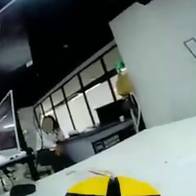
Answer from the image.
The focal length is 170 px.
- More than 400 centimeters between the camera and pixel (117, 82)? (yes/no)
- no
